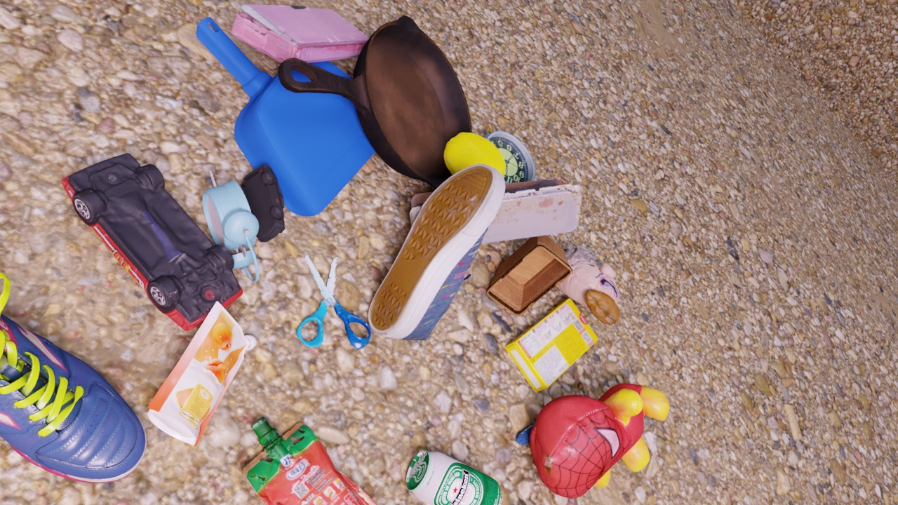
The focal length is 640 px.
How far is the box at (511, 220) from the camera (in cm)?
85.2
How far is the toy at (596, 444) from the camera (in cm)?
81.0
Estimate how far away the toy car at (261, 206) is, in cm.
73.8
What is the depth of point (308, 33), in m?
0.824
